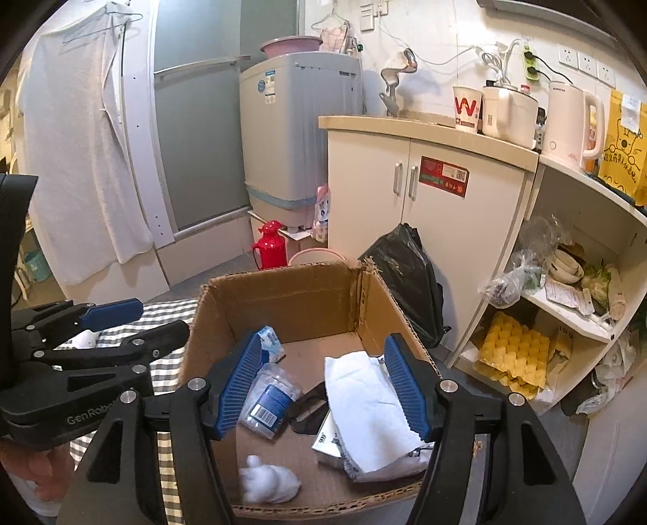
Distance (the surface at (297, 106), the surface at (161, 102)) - 27.1 inches
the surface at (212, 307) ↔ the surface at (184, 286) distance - 45.8 inches
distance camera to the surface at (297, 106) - 31.2 inches
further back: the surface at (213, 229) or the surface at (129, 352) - the surface at (213, 229)
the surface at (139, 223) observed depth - 37.1 inches
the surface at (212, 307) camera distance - 11.7 inches
